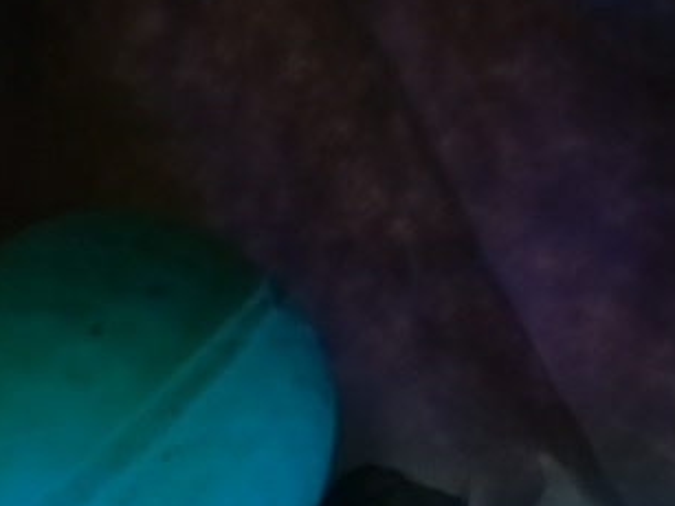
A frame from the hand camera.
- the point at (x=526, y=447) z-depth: 0.091 m.
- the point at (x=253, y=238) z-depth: 0.095 m.
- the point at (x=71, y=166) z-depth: 0.093 m.
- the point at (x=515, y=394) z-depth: 0.092 m.
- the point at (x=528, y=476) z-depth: 0.089 m.
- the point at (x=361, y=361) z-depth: 0.091 m.
